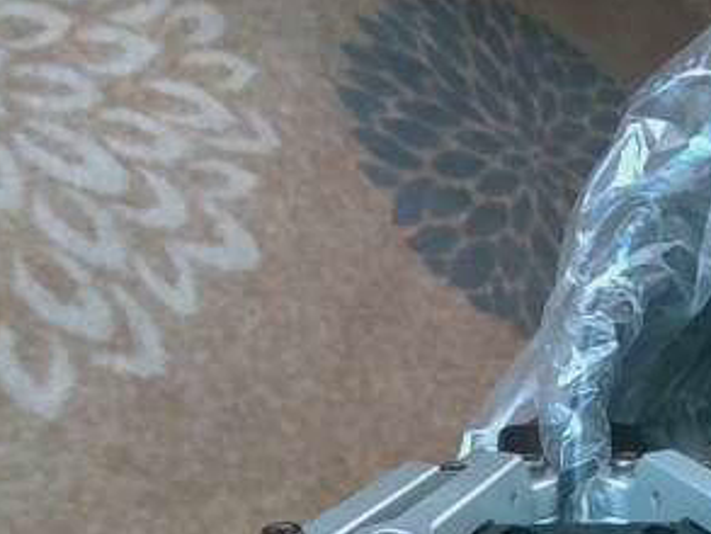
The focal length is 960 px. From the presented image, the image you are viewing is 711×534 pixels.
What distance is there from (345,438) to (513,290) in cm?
19.9

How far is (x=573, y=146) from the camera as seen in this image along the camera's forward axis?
0.851 m

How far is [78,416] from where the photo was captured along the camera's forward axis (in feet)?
1.715

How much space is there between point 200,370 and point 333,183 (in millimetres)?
180

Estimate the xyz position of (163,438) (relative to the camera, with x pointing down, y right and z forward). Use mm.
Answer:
(91, -100, 537)

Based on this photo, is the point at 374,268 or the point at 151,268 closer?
the point at 151,268

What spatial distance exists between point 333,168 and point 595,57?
386 millimetres

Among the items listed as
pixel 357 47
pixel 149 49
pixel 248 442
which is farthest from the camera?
pixel 357 47

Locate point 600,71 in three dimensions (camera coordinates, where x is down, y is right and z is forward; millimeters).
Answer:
(-197, 246, 935)

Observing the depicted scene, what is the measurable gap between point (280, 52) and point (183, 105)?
0.342 feet

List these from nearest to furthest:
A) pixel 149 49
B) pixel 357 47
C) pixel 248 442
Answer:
pixel 248 442 < pixel 149 49 < pixel 357 47

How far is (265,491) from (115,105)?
25.9cm

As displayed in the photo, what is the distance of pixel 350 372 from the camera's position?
61.5cm

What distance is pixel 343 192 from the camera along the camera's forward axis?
68.7cm

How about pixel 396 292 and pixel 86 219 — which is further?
pixel 396 292

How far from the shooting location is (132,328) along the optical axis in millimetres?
560

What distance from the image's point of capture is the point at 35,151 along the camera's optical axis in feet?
1.920

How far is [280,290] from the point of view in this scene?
2.033 feet

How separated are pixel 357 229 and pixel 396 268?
0.125 ft

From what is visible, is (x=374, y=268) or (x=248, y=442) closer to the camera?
(x=248, y=442)

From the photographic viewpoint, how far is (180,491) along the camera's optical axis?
52.8 centimetres

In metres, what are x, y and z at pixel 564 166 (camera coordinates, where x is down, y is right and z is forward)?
(-0.089, 0.184, 0.827)

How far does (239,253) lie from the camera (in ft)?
2.031
